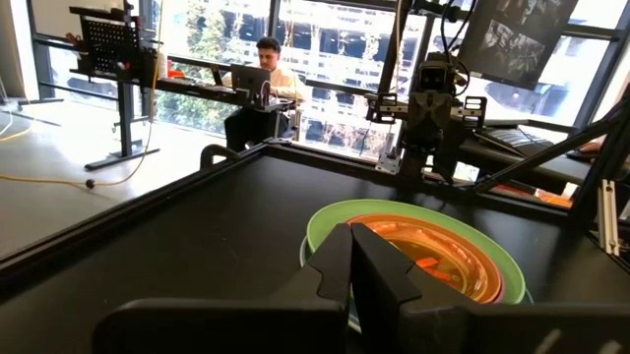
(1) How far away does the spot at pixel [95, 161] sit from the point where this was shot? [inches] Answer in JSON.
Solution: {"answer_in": 102.0}
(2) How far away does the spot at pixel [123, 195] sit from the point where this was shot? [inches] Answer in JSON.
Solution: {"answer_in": 85.2}
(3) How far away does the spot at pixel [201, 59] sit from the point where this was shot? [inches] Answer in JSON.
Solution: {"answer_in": 128.5}
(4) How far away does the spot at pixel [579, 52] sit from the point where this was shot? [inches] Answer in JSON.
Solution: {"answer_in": 109.8}
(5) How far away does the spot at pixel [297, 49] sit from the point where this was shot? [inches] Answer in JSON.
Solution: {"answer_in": 123.0}
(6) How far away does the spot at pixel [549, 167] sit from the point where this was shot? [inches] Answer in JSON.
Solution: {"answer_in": 34.2}
